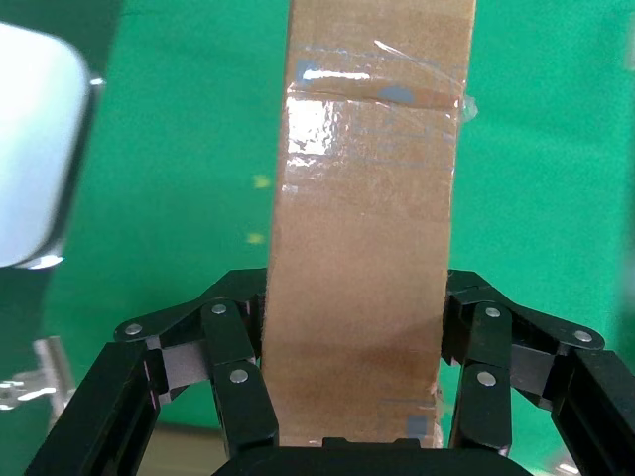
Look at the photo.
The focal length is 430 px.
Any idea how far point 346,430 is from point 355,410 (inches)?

0.3 inches

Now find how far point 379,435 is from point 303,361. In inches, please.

1.3 inches

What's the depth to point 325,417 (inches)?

4.9 inches

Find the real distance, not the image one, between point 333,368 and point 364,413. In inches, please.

0.6 inches

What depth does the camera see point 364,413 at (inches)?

4.9 inches

